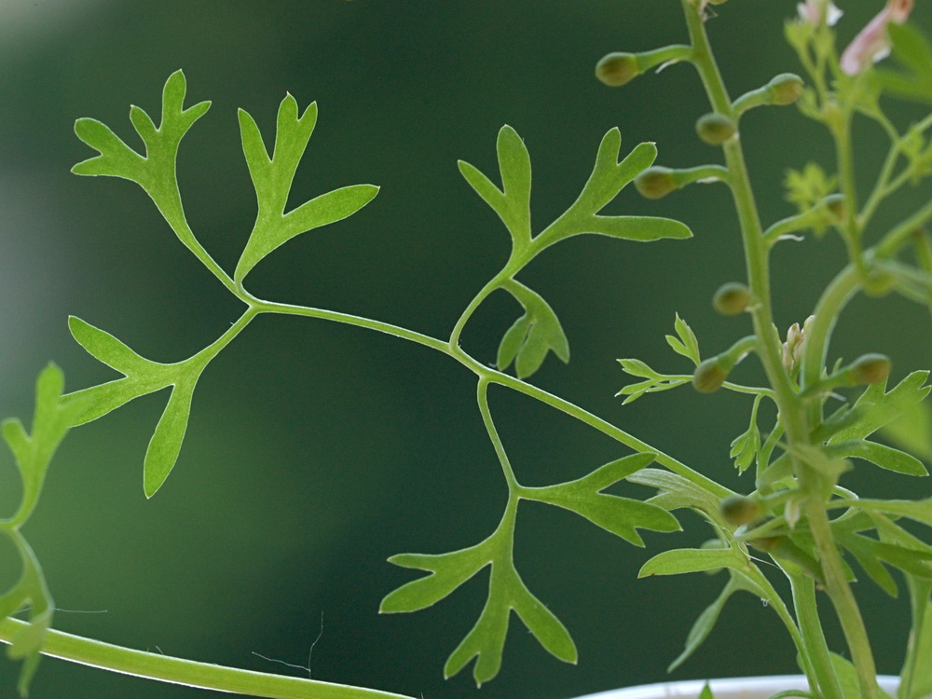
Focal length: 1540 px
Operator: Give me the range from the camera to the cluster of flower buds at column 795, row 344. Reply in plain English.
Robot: 9.2cm, roughly.
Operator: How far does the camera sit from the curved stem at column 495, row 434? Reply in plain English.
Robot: Depth: 9.6cm.
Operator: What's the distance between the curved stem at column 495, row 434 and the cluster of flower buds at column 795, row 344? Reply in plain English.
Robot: The distance is about 1.9cm.
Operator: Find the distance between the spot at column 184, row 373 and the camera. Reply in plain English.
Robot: Somewhere near 10.0cm.
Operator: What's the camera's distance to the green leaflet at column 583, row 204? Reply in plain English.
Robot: It's 9.5cm away.
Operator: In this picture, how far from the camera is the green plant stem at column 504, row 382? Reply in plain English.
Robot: Roughly 9.3cm from the viewpoint.
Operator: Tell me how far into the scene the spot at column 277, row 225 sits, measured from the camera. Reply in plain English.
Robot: Depth: 10.2cm.
